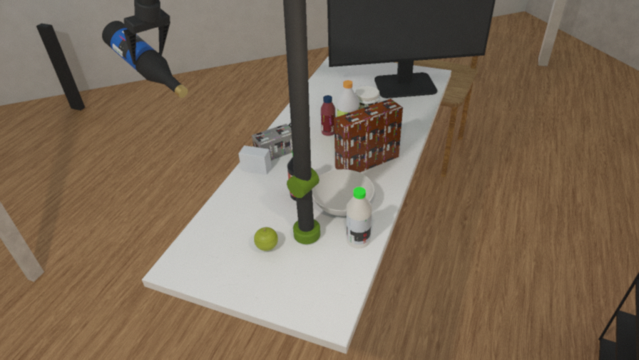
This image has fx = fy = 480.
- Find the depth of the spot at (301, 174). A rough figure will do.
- 1.1 metres
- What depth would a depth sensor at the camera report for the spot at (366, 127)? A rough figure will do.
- 1.4 metres
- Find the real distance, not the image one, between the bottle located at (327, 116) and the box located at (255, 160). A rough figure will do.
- 0.3 metres
